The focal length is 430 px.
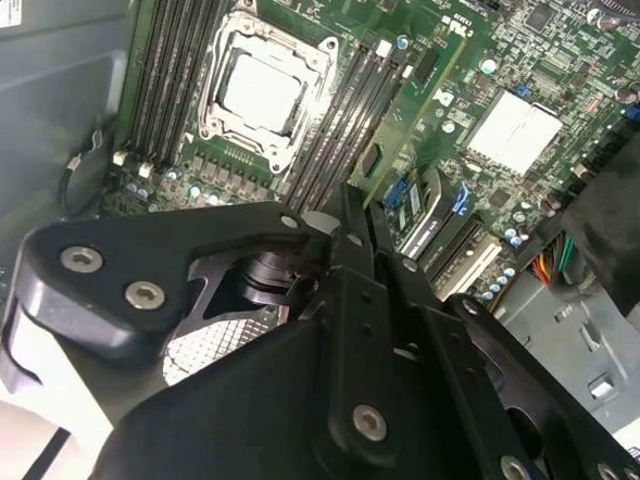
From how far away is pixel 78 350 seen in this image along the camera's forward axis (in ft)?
0.232

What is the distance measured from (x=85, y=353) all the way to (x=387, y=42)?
0.234 meters

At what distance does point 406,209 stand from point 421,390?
19.8 centimetres

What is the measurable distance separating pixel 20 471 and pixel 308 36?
1.903 meters

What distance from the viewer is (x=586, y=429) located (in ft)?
0.298

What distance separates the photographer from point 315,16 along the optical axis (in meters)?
0.260

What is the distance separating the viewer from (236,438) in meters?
0.062

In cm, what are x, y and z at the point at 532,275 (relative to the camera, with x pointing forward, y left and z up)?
(30.7, -15.3, -2.5)

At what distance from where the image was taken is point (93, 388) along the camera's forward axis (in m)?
0.068

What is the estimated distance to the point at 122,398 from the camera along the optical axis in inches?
2.72

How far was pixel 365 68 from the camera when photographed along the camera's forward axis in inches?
10.68

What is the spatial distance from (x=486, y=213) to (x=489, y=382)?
25.2 centimetres

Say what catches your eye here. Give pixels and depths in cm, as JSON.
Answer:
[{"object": "ram", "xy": [424, 97], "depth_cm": 27.8}]

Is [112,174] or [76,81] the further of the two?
[112,174]

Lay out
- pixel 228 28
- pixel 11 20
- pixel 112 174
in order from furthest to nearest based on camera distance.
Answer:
pixel 112 174 > pixel 228 28 > pixel 11 20

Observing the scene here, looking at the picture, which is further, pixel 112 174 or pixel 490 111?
pixel 112 174

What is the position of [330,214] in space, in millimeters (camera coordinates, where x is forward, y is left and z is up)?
(154, -4, 9)

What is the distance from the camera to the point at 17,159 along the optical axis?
0.229 metres
